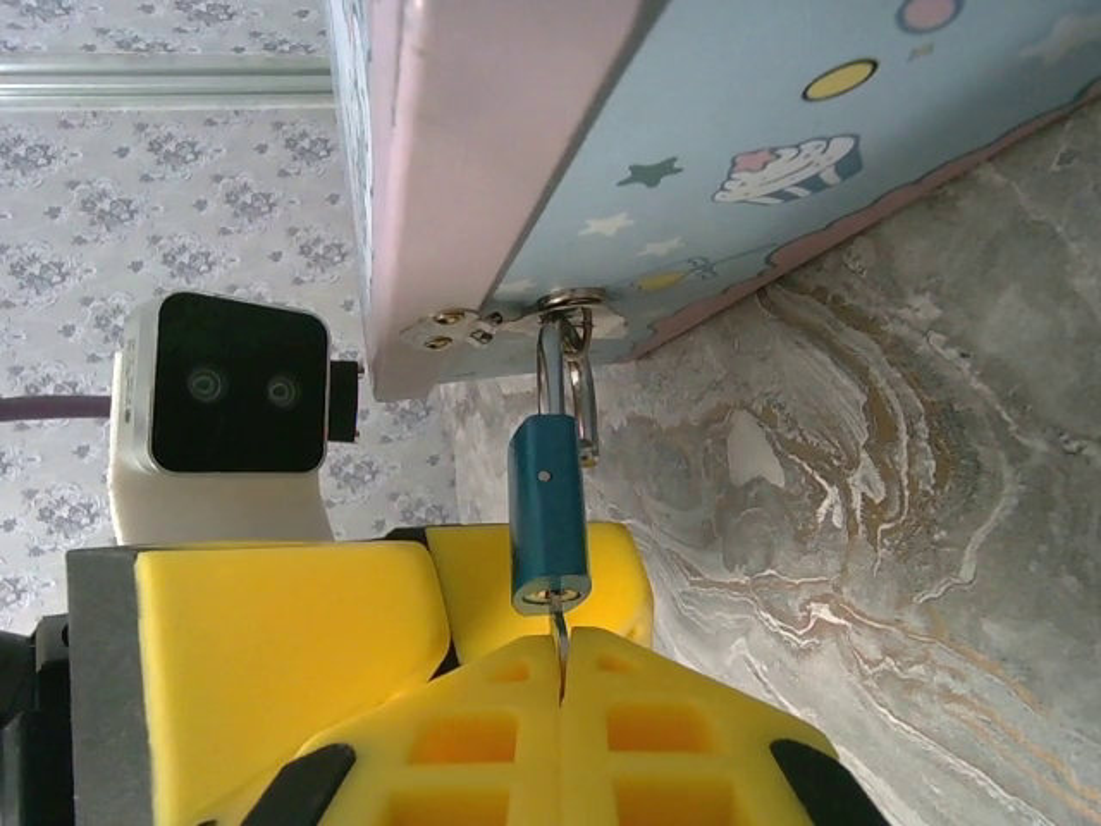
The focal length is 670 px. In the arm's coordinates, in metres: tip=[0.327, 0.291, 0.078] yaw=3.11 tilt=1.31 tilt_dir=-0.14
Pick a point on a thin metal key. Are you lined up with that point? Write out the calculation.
Thin metal key: at (559, 635)
Going straight down, the gripper lands at: (560, 668)
Gap right in the image ≈ 0.003 m
Gap up in the image ≈ 0.007 m
Image right, in the arm's axes = (cos(yaw), sin(yaw)) = (cos(3.11), sin(3.11)) = (-1.000, 0.032)
Image up, in the arm's axes = (-sin(yaw), cos(yaw)) = (-0.032, -1.000)
Move = gap right × image right + gap up × image up = 0.003 × (-1.000, 0.032) + 0.007 × (-0.032, -1.000) = (-0.003, -0.007) m
Goal = tip + move = (0.327, 0.291) + (-0.003, -0.007) = (0.324, 0.284) m
Length of the move = √((-0.003)² + (-0.007)²) = 0.008 m
Lined up (within 0.02 m)? 0.008 < 0.02, so yes
